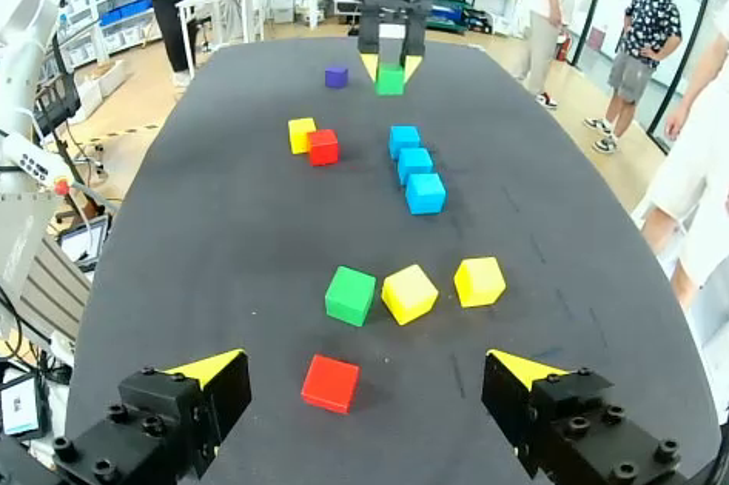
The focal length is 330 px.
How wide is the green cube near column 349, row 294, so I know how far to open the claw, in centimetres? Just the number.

3.2

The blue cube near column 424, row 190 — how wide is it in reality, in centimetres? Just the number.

3.9

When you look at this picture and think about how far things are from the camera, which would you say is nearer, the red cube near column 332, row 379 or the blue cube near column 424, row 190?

red cube

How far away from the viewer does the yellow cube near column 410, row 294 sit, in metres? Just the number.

0.236

